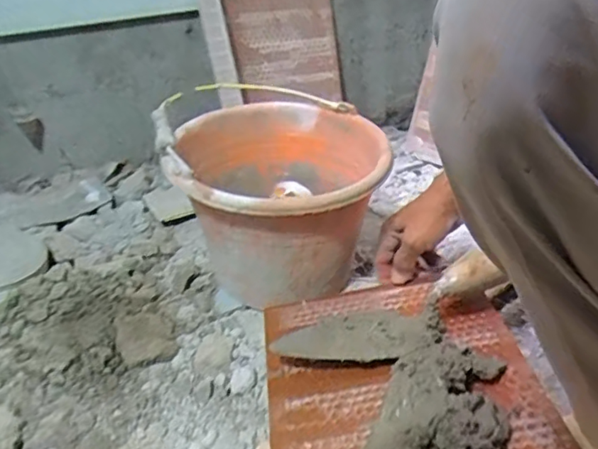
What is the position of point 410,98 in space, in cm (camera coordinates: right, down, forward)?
(28.5, -32.1, 136.1)

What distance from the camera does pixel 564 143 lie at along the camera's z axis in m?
0.207

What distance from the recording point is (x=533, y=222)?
24.9 centimetres

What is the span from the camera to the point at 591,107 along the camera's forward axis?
0.641 ft

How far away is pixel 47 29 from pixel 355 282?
66.5 cm

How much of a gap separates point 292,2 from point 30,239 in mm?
669

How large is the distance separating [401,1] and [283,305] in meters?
0.883

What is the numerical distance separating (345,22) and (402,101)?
27.9 cm

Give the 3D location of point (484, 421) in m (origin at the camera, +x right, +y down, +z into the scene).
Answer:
(0.147, 0.156, 0.424)

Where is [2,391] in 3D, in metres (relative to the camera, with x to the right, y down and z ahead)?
(-0.331, 0.186, 0.595)

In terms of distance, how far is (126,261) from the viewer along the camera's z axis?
833 millimetres

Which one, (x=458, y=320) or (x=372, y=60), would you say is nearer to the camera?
(x=458, y=320)

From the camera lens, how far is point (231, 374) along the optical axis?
618 mm

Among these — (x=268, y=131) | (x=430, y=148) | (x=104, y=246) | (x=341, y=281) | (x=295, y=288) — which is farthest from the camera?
(x=430, y=148)

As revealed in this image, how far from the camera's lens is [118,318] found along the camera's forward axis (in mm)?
683

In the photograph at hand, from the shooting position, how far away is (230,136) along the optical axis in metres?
0.769

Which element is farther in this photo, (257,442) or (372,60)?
(372,60)

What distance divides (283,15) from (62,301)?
69.1 centimetres

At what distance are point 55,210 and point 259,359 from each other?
577mm

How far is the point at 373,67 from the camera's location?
1279 mm

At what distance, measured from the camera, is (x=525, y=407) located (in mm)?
467

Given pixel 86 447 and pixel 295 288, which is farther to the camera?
pixel 295 288

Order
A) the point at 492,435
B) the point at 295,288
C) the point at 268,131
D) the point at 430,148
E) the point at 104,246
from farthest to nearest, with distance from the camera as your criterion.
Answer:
the point at 430,148 → the point at 104,246 → the point at 268,131 → the point at 295,288 → the point at 492,435
